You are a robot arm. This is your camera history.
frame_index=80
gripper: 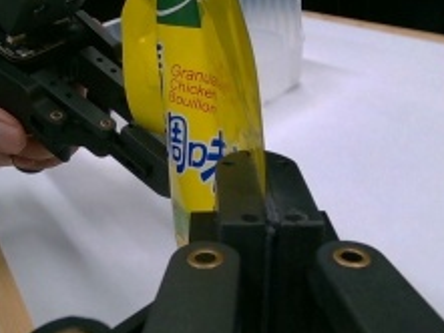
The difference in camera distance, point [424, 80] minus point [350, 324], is 0.382m.
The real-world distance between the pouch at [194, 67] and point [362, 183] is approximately 0.233m.
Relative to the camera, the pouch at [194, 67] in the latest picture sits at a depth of 0.118m.
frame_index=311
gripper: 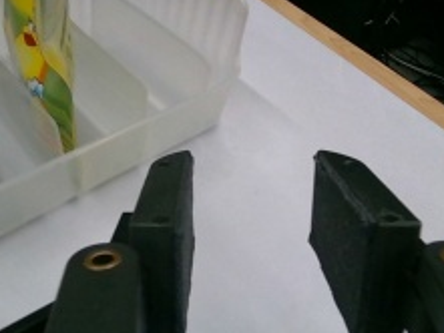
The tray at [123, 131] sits 0.240m from the camera.
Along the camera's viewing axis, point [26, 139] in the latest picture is 0.272m out.
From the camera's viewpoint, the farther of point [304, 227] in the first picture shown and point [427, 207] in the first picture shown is point [427, 207] in the first picture shown.
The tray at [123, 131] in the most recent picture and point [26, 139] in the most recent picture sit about 0.076m from each other.
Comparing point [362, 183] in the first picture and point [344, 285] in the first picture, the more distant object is point [362, 183] in the first picture.
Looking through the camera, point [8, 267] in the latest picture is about 0.225m away.
